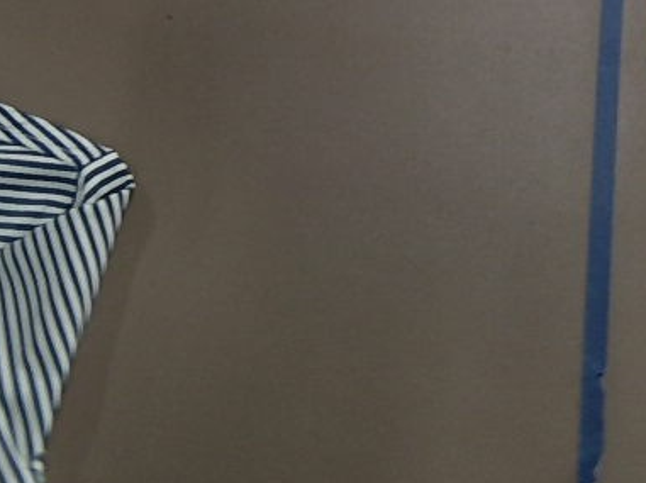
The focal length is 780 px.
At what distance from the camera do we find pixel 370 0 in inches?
14.92

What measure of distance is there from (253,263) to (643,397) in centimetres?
17.5

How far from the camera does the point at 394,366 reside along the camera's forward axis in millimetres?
342

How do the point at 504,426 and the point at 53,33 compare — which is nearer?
the point at 504,426

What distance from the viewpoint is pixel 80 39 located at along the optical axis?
388 millimetres

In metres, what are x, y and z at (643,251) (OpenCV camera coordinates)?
(0.140, 0.004, 0.343)

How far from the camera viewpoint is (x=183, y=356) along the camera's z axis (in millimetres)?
350

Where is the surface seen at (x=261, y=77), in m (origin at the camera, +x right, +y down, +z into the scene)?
(-0.030, -0.080, 0.375)

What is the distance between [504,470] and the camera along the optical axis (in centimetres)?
33.0

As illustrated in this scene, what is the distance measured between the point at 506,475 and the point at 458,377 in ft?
0.14

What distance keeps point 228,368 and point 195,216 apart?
71mm

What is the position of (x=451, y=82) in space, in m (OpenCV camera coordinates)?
(0.061, -0.076, 0.367)

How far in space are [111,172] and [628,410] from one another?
0.25 m

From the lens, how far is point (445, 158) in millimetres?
359

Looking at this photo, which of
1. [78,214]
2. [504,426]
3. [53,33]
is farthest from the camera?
[53,33]

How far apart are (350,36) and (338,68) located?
1.8 cm

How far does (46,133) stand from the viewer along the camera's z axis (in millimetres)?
372

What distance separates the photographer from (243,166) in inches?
14.43

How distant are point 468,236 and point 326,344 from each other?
0.260 feet

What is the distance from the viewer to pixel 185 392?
34.7 centimetres

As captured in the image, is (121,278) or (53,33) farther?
(53,33)

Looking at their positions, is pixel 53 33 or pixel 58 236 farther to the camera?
pixel 53 33

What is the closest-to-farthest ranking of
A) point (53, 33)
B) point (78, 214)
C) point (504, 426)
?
1. point (504, 426)
2. point (78, 214)
3. point (53, 33)
